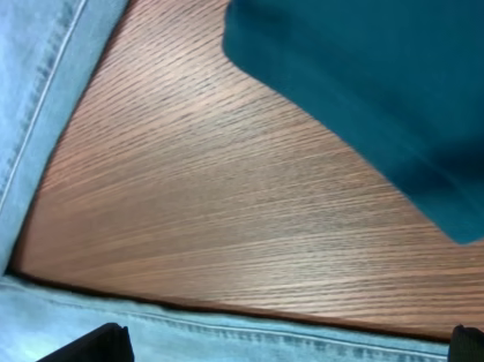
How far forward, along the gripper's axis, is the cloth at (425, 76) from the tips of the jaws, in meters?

0.091 meters

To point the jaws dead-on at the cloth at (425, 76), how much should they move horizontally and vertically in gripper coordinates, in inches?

right by 2.2 inches, then up by 2.2 inches

